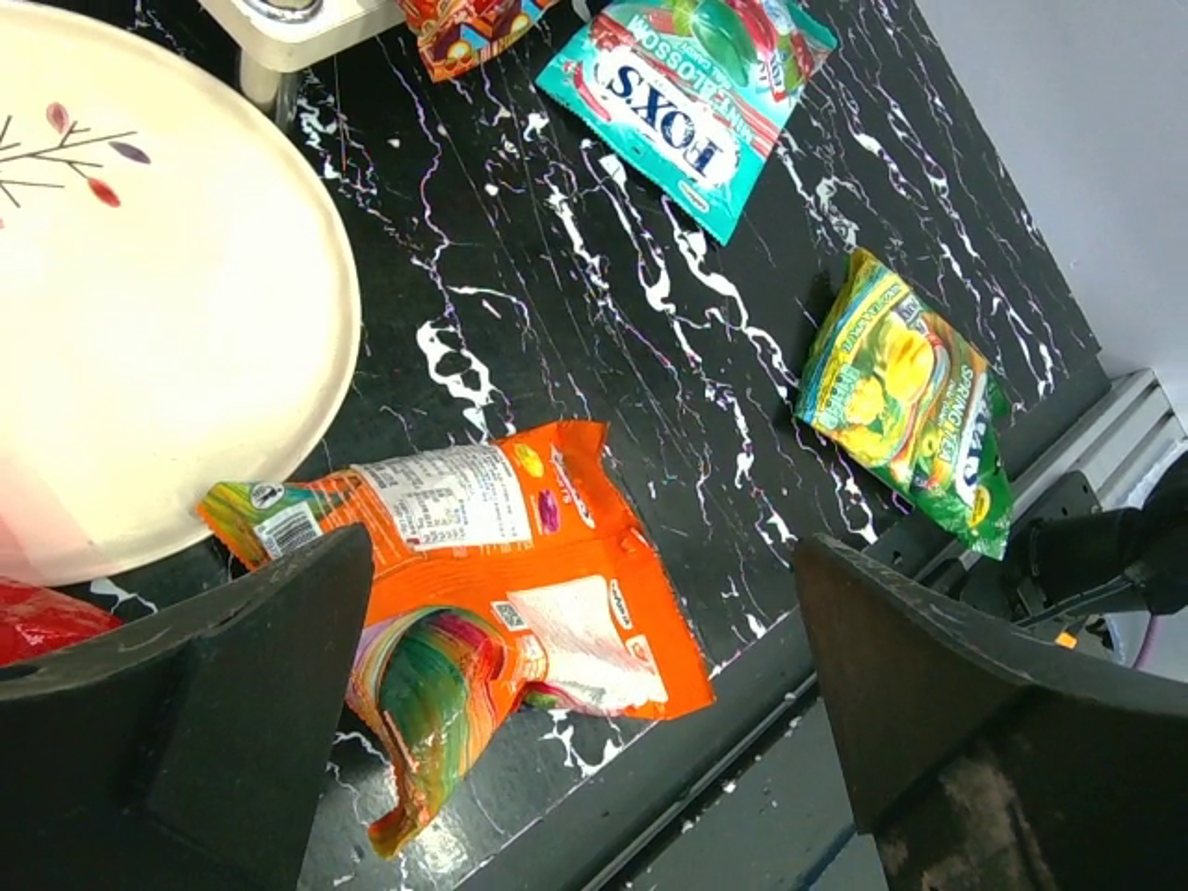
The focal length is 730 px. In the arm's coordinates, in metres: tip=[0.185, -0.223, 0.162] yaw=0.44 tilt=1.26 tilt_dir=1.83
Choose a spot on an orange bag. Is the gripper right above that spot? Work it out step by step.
Orange bag: at (522, 583)
Spot straight below the gripper: (448, 599)
Offset right in the picture ~ 0.034 m
Offset up in the picture ~ 0.012 m
Picture right, in the arm's axes = (cos(yaw), sin(yaw)) = (cos(0.44), sin(0.44)) = (0.905, 0.426)
Picture up, in the arm's axes = (-sin(yaw), cos(yaw)) = (-0.426, 0.905)
Move = offset right * picture right + offset up * picture up = 0.034 * (0.905, 0.426) + 0.012 * (-0.426, 0.905) = (0.026, 0.025) m
Goal = tip + move = (0.185, -0.223) + (0.026, 0.025) = (0.211, -0.198) m
Distance to move = sqrt(0.026**2 + 0.025**2) = 0.036 m
Lined up (within 0.02 m)? 0.036 >= 0.02, so no
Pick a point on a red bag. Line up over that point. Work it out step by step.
Red bag: at (43, 620)
Spot straight below the gripper: (448, 599)
Offset right in the picture ~ -0.103 m
Offset up in the picture ~ -0.011 m
Picture right, in the arm's axes = (cos(yaw), sin(yaw)) = (cos(0.44), sin(0.44)) = (0.905, 0.426)
Picture up, in the arm's axes = (-sin(yaw), cos(yaw)) = (-0.426, 0.905)
Move = offset right * picture right + offset up * picture up = -0.103 * (0.905, 0.426) + (-0.011) * (-0.426, 0.905) = (-0.089, -0.054) m
Goal = tip + move = (0.185, -0.223) + (-0.089, -0.054) = (0.096, -0.277) m
Distance to move = sqrt((-0.089)**2 + (-0.054)**2) = 0.104 m
Already lined up (within 0.02 m)? 0.104 >= 0.02, so no
